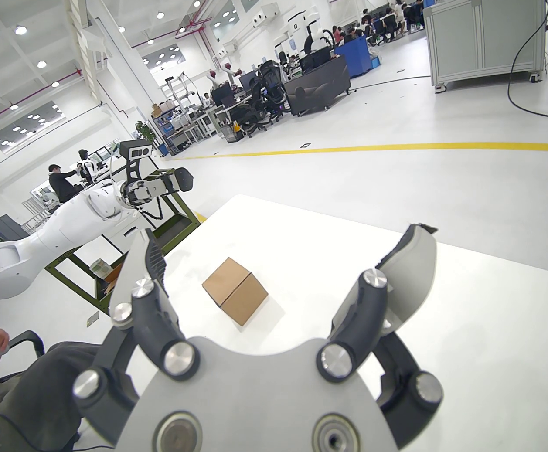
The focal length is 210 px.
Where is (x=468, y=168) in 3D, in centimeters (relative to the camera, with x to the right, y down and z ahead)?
(117.7, -34.4, 117.4)

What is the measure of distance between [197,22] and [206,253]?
6281mm

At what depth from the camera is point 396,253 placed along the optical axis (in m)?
0.08

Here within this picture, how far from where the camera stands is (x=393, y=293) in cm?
7.9

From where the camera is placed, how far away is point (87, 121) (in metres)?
3.97

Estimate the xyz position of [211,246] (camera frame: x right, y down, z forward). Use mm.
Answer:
(-192, 62, 637)

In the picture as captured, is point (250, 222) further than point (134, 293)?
Yes

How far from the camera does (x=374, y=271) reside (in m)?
0.08

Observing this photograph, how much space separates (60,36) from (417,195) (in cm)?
609.3

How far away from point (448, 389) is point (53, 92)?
6513mm

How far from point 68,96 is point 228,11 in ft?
13.28

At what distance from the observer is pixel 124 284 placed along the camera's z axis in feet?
0.28

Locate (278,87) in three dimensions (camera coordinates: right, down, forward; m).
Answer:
(0.064, -1.888, 2.678)

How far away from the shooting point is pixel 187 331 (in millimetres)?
456

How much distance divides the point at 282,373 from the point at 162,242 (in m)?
1.21

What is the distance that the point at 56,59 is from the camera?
11.084 ft

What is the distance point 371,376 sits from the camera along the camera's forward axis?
26.9 centimetres

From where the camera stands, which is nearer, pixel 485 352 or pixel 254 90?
pixel 485 352

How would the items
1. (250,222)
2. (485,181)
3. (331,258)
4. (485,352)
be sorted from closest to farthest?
1. (485,352)
2. (331,258)
3. (250,222)
4. (485,181)

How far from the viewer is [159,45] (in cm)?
408.3

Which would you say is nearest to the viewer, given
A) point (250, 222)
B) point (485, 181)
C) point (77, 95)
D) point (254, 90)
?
point (250, 222)

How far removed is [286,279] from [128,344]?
1.269 feet

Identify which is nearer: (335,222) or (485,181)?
(335,222)
